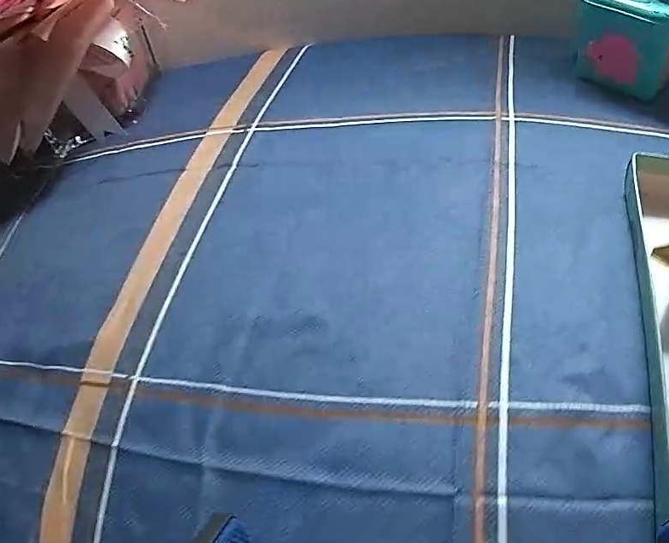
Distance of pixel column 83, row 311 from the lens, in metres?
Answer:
0.332 m
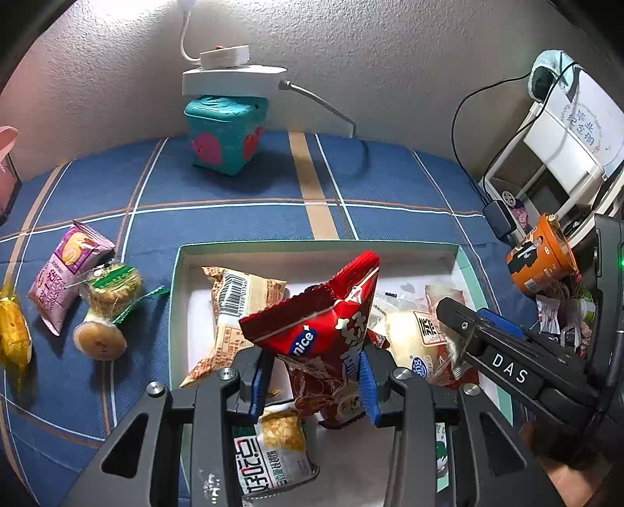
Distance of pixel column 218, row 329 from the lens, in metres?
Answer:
0.130 m
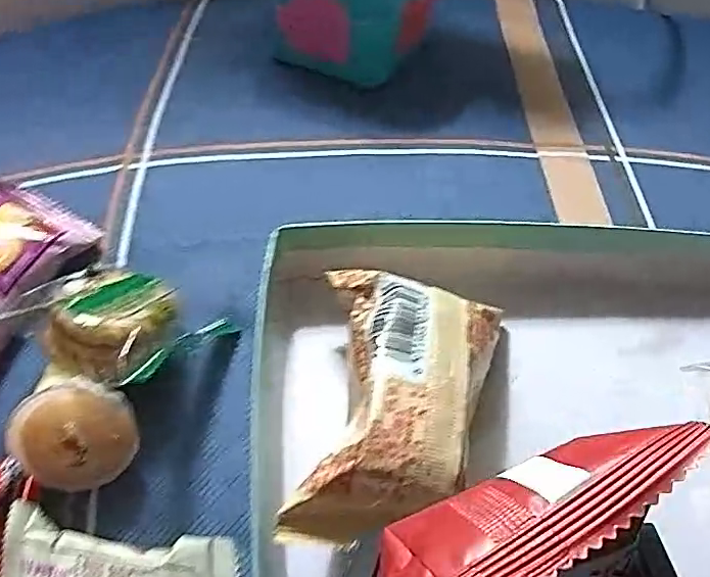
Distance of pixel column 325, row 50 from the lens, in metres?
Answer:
0.313 m
